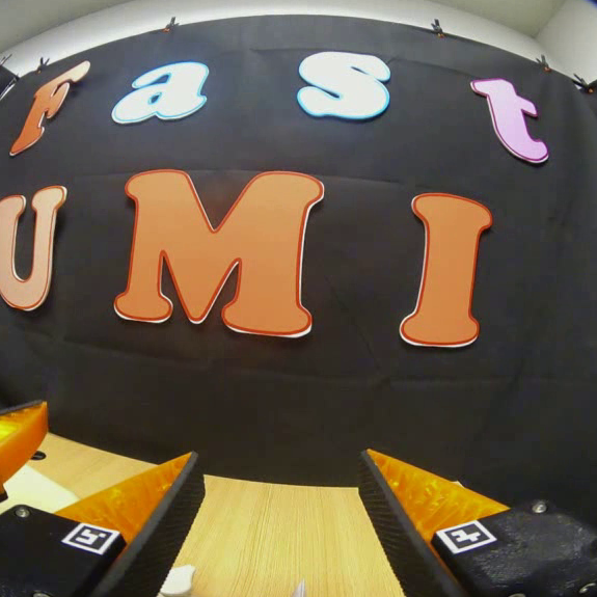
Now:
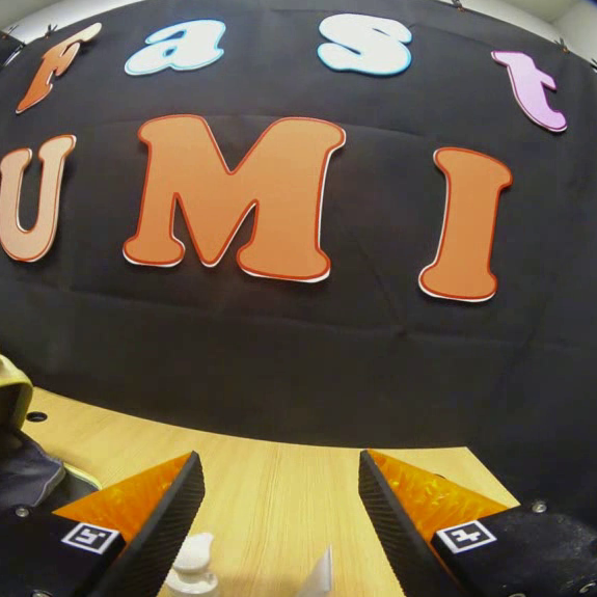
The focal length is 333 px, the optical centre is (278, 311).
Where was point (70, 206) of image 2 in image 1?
[62, 258]
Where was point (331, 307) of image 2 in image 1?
[315, 359]
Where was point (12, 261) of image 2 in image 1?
[10, 308]
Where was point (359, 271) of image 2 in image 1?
[341, 324]
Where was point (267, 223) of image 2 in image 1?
[250, 281]
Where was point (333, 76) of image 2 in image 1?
[312, 123]
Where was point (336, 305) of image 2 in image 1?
[320, 357]
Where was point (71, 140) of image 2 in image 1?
[62, 192]
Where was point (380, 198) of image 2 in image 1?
[359, 251]
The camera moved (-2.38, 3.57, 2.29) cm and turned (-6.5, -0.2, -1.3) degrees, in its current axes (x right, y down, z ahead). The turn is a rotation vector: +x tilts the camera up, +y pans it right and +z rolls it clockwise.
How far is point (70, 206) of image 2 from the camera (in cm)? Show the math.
In image 1: (62, 258)
Lens distortion: too large to triangulate
Depth by eye ≈ 51.9 cm
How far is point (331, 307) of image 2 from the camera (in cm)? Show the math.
In image 1: (315, 359)
Lens distortion: too large to triangulate
Depth by eye ≈ 52.4 cm
